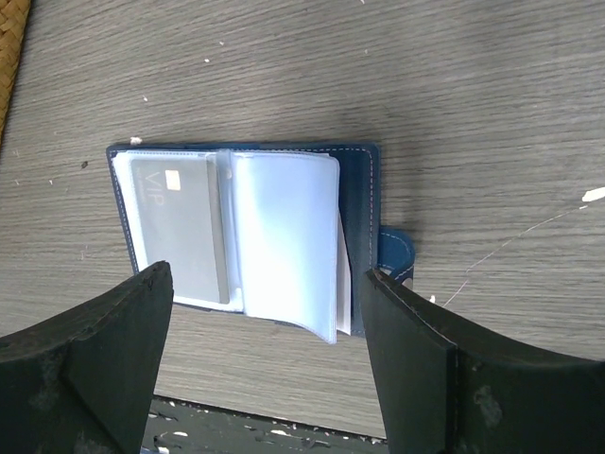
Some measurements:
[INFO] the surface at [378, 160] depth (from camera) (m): 0.19
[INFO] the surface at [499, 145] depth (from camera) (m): 0.17
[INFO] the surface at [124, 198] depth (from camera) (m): 0.24
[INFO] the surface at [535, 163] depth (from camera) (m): 0.17
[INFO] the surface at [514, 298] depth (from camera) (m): 0.19
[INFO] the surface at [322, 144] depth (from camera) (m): 0.20
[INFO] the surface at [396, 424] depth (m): 0.11
